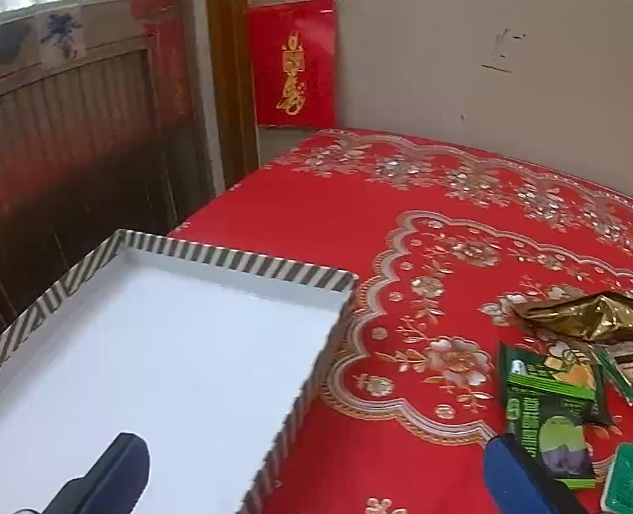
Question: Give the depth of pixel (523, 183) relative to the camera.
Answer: 21.1 in

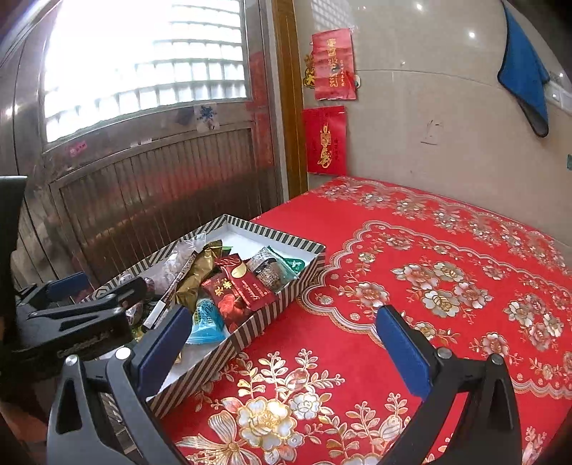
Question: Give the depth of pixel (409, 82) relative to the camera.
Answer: 18.1 in

